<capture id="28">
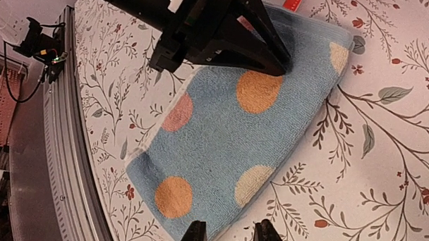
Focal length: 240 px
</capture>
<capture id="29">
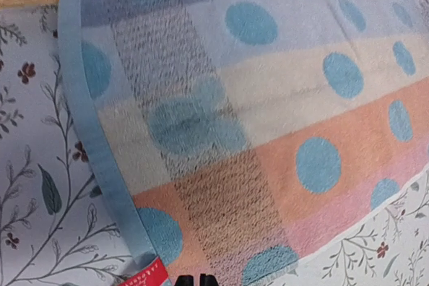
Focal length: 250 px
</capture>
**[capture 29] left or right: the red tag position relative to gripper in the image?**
Left

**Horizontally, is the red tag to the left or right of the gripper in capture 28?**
Right

